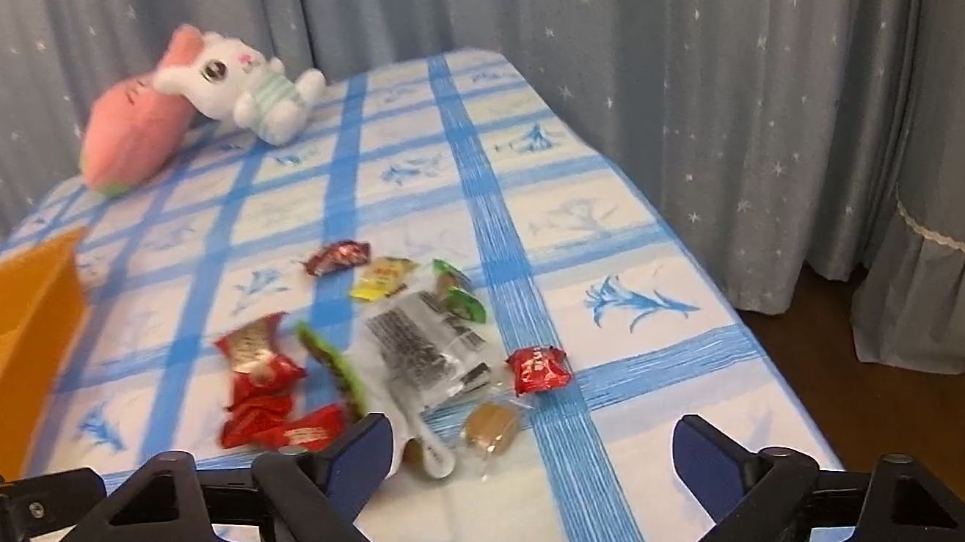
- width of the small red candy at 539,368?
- 2.6cm.
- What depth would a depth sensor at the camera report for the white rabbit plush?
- 50.4cm.
